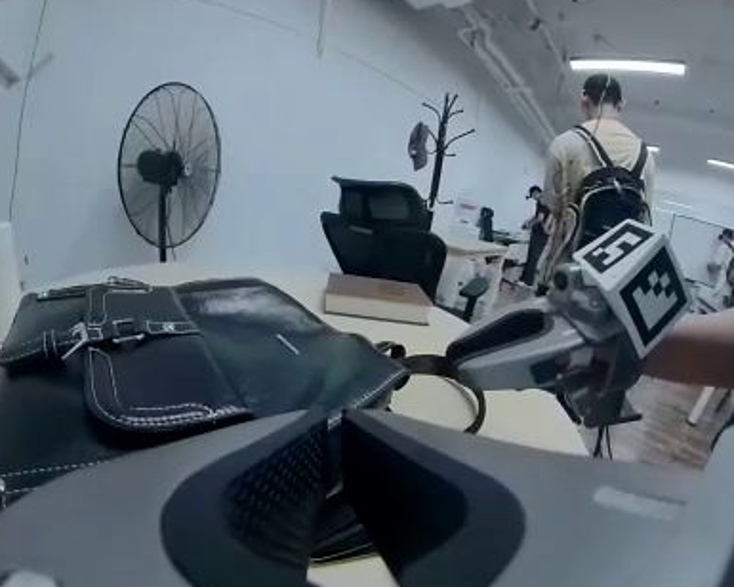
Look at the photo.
Input: distance from the point at (197, 393) to the standing fan @ (166, 168)? (Unit: cm) Use a full sentence.
Output: The distance of the point at (197, 393) from the standing fan @ (166, 168) is about 138 centimetres.
Input: distance from the point at (69, 290) to the point at (523, 86)? (Unit: cm) Use a full sentence.
Output: The distance of the point at (69, 290) from the point at (523, 86) is about 427 centimetres.
Input: distance from the point at (315, 126) to the point at (252, 197)? (Unit: cm) Use a full sentence.
Output: The distance of the point at (315, 126) from the point at (252, 197) is about 69 centimetres.
Input: distance from the point at (576, 441) to the point at (227, 214)? (Unit: cm) Use a full sentence.
Output: The distance of the point at (576, 441) from the point at (227, 214) is about 178 centimetres.
Input: Depth reading at the standing fan @ (166, 168)? (Unit: cm) Use a full sentence.
Output: The image puts the standing fan @ (166, 168) at a depth of 105 centimetres.
